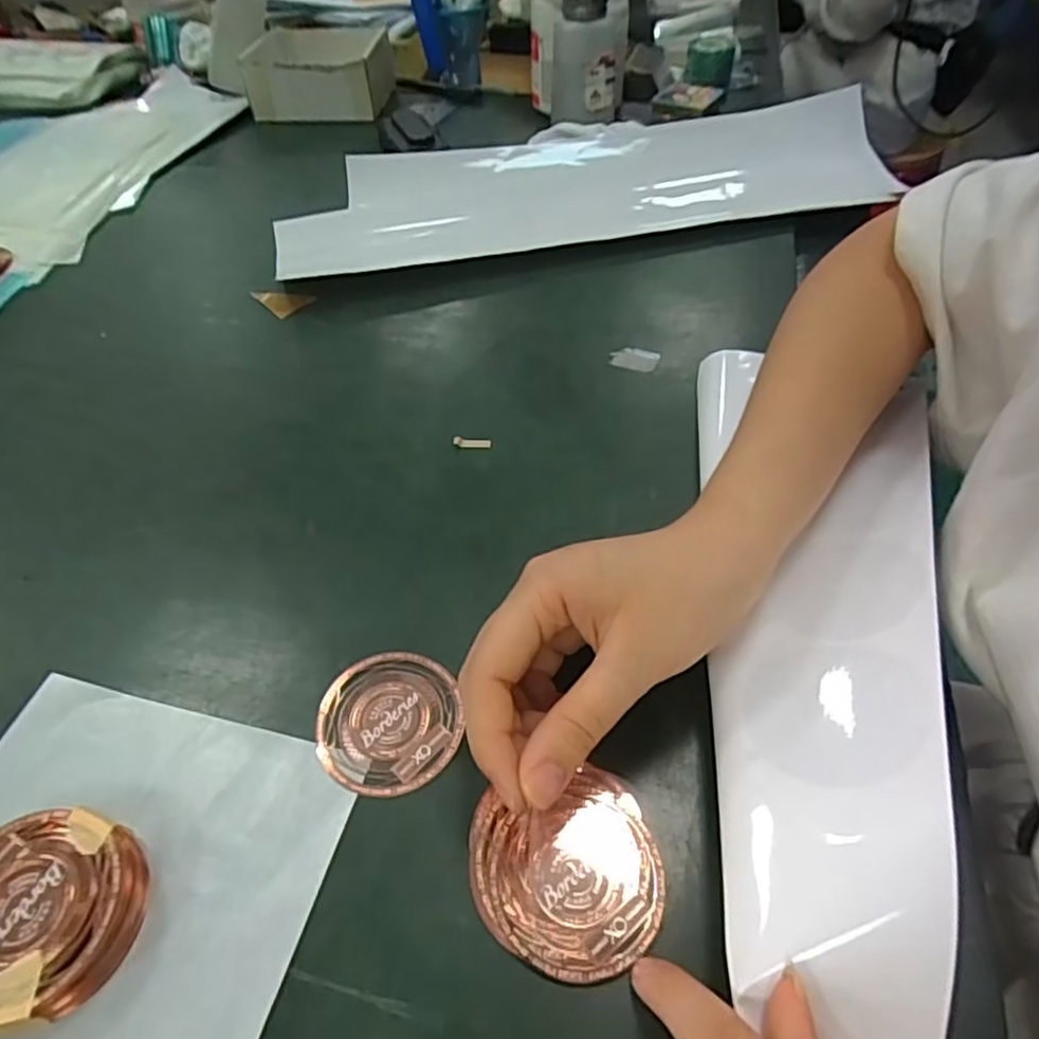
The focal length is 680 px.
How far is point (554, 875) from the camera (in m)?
0.236
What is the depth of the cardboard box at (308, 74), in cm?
75.0
